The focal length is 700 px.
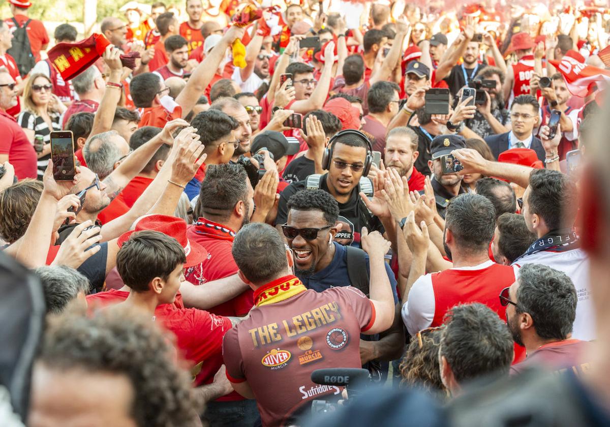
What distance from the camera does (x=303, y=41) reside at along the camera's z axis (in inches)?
413

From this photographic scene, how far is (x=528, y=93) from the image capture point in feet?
36.0

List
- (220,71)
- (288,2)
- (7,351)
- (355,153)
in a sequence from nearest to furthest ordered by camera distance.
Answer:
1. (7,351)
2. (355,153)
3. (220,71)
4. (288,2)

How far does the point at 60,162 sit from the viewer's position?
396 centimetres

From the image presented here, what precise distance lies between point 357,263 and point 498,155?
162 inches

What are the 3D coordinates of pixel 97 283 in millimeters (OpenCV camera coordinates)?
(-1160, 391, 3906)

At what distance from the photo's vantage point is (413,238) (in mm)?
3975

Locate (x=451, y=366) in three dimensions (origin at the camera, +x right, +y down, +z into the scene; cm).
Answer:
(52, 54, 245)

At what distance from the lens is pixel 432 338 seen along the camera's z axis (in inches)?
109

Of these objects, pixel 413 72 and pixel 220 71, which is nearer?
pixel 413 72

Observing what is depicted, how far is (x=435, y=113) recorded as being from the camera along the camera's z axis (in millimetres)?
7199

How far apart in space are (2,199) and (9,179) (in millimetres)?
918

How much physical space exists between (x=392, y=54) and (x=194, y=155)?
6.23m

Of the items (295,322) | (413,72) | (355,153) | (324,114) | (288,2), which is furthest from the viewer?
(288,2)

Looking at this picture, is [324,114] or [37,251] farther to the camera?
[324,114]

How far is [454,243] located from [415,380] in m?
1.28

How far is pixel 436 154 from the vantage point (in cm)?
550

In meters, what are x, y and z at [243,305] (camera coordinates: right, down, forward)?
(-0.34, 0.51, 3.86)

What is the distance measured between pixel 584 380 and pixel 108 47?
6246mm

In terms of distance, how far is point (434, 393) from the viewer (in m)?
2.64

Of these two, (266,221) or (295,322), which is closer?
(295,322)

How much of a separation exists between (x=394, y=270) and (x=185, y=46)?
6.03 metres

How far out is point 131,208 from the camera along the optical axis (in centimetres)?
466
